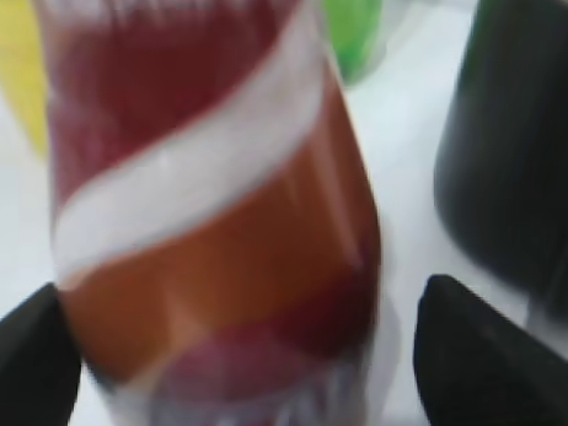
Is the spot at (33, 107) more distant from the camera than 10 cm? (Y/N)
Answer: Y
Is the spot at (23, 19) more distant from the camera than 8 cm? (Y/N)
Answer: Y
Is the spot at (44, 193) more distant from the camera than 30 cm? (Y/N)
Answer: N
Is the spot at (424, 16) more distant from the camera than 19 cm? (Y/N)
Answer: Y
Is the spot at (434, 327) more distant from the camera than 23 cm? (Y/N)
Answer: N
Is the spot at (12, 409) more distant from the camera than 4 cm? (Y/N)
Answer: Y
